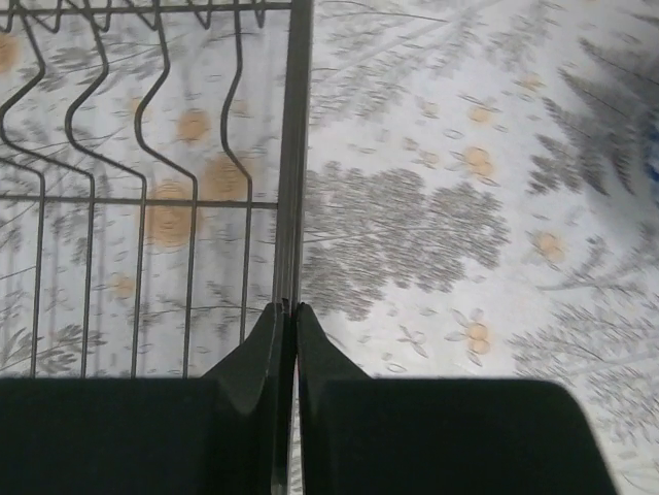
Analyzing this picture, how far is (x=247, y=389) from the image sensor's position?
0.075 m

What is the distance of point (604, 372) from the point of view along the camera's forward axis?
243 millimetres

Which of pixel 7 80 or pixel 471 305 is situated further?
pixel 7 80

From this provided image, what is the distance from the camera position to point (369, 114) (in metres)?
0.256

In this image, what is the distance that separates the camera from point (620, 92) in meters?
0.250

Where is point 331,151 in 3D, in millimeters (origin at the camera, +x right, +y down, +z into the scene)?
(0, -55, 257)

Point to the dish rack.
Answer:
[300, 144]

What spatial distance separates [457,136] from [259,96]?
11.6 cm

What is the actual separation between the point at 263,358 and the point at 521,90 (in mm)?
228

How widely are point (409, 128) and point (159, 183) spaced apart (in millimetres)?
151

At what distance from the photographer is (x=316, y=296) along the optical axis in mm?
253

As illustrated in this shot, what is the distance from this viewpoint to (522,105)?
252mm

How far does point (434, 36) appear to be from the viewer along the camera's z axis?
0.257m

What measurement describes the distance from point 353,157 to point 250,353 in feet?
0.587

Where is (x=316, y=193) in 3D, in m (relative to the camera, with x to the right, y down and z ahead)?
(-0.008, -0.031, 0.256)

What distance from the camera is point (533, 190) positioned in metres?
0.250
